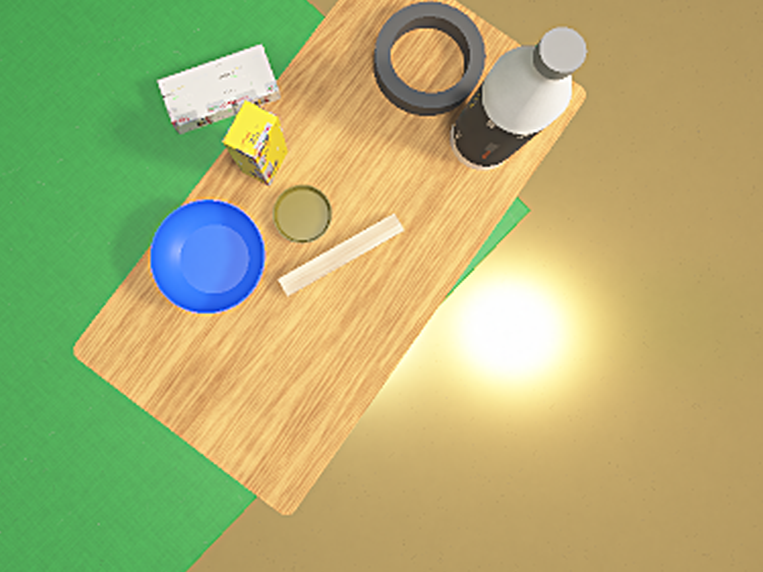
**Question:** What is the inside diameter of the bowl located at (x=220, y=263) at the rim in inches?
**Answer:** 4.0 in

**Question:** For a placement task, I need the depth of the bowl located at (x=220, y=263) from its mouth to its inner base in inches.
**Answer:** 1.2 in

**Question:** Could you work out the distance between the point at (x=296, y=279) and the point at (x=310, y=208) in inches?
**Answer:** 2.8 in

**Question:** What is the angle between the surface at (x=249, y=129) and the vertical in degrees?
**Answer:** 90°

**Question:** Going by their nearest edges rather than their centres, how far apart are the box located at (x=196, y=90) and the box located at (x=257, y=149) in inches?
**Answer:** 1.2 in

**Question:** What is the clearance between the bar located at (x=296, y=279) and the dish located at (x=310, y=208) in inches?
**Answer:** 0.6 in

